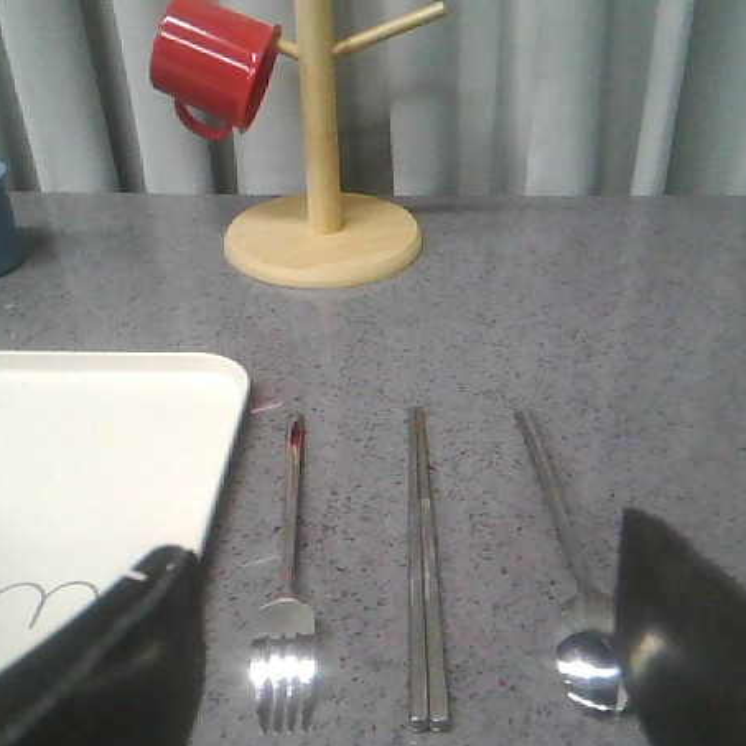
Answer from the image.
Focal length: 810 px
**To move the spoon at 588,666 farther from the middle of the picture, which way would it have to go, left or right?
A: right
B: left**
A: right

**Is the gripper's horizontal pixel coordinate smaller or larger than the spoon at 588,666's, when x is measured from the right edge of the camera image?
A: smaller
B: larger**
B: larger

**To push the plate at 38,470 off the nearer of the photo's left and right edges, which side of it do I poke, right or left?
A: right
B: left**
A: right

